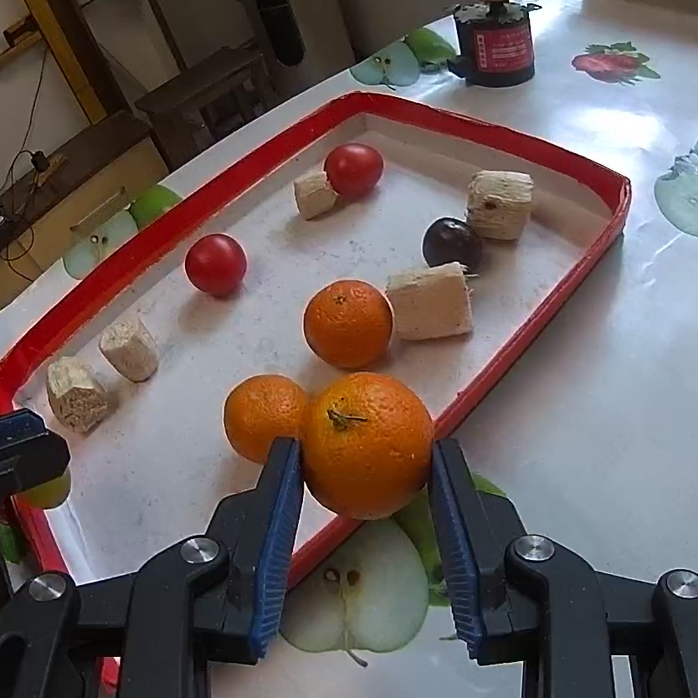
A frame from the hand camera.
**First claim: the orange seen at <364, 428> is nearer the camera than the small beige cube seen at <429, 300>. Second claim: the small beige cube seen at <429, 300> is nearer the camera than the orange seen at <364, 428>. Which is true, the first claim or the second claim?**
the first claim

**Suppose a half-photo thumbnail must exclude the part of the red-rimmed white tray seen at <155, 469>. Which half, right or left, should it show?**
right

